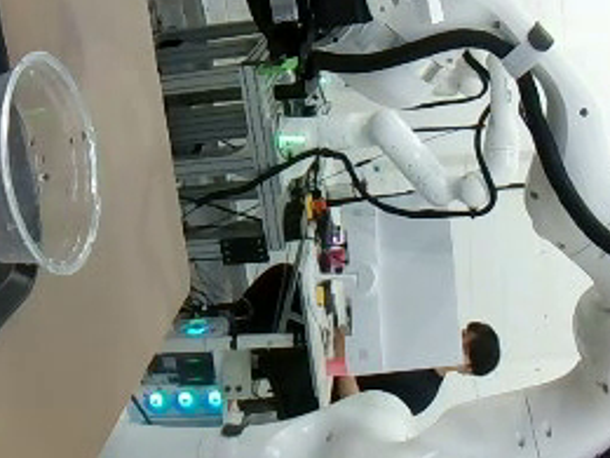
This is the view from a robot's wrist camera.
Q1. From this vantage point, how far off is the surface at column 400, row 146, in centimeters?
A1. The camera is 265.7 cm from the surface at column 400, row 146.

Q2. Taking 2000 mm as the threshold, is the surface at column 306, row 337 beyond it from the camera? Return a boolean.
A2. True

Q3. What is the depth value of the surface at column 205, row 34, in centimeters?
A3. Roughly 320.0 cm.

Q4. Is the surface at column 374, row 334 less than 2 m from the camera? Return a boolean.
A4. False

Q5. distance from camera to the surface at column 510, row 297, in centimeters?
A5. Roughly 458.7 cm.

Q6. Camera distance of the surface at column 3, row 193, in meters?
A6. The depth is 0.298 m.

